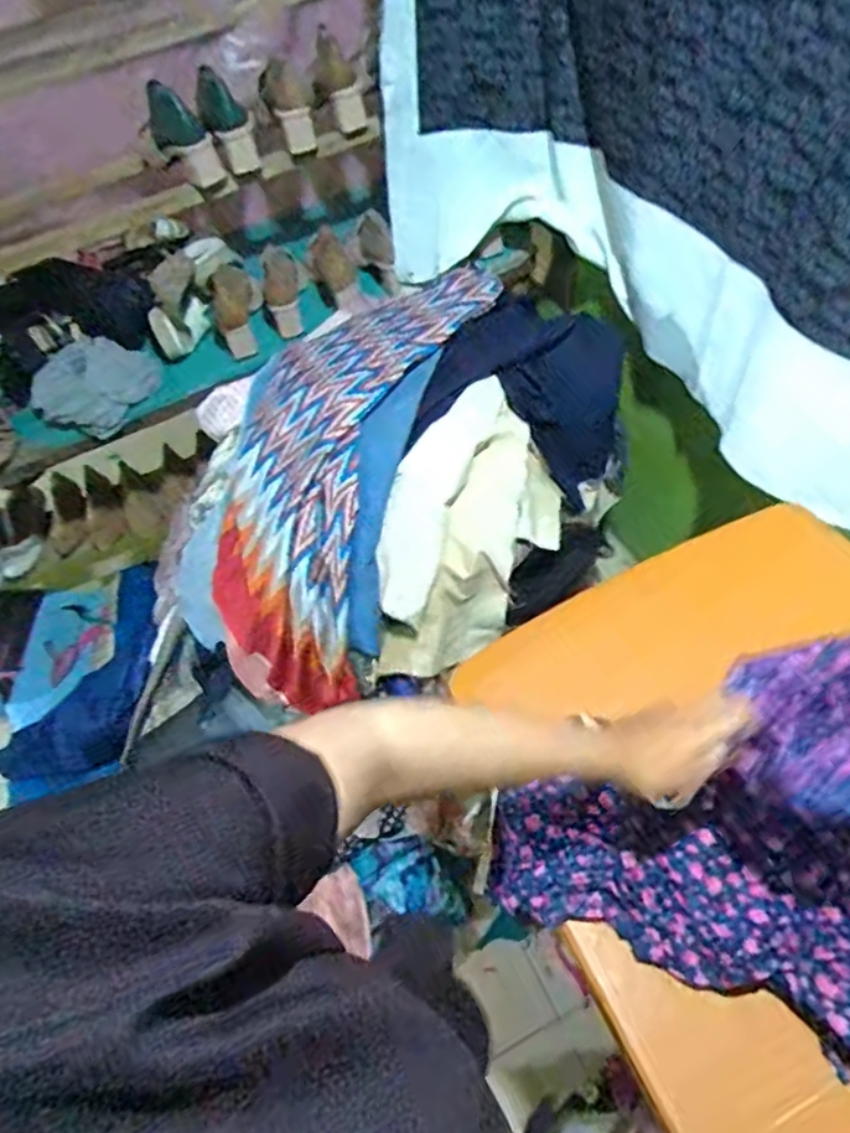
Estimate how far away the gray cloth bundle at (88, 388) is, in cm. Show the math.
Opposite edges: (50, 357), (155, 393)
Real span ≈ 18.5 cm
Span in pixels = √((155 − 50)² + (393 − 357)²) = 111 px
Focal length ≈ 700 px
Depth = focal length × real span / span in pixels = 700 × 18.5 / 111 = 116.7 cm
